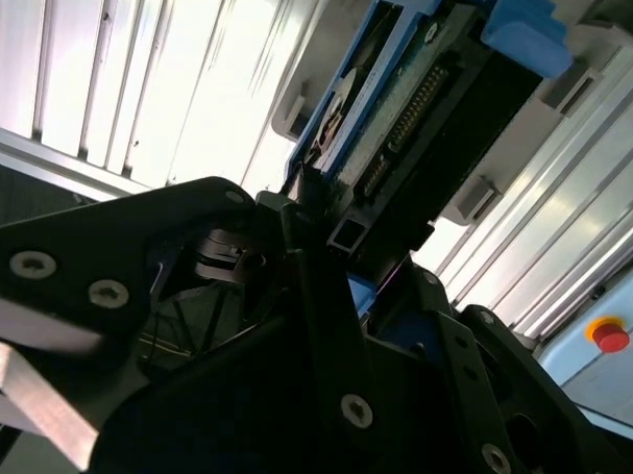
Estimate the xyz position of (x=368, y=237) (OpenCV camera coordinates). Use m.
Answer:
(0.014, 0.000, 0.113)

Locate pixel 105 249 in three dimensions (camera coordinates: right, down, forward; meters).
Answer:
(-0.038, 0.002, 0.075)

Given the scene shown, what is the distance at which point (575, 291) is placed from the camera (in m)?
0.440

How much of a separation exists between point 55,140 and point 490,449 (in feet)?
1.350

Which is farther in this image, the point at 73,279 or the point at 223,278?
the point at 223,278

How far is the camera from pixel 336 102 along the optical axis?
17.4 centimetres

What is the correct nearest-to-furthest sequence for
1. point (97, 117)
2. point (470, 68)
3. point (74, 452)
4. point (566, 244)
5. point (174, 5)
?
point (74, 452) → point (470, 68) → point (174, 5) → point (97, 117) → point (566, 244)

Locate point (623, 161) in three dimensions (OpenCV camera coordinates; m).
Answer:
(0.273, -0.067, 0.363)

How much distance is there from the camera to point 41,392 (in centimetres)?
6.2

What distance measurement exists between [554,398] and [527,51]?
0.255 ft

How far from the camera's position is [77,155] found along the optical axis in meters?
0.371

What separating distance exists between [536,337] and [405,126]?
46.4 cm

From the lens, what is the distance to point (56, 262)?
0.068 meters

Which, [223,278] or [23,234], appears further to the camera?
[223,278]

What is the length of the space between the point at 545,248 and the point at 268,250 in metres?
0.388

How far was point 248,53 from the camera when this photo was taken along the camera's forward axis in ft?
1.060

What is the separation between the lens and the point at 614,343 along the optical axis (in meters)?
0.407

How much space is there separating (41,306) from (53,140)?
0.372 metres

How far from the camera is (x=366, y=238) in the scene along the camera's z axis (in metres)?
0.113

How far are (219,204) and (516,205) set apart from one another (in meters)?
0.358

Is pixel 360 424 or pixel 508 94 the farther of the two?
pixel 508 94

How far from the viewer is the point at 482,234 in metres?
0.407

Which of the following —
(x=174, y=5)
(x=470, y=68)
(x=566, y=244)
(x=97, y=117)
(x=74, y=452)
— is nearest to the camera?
(x=74, y=452)
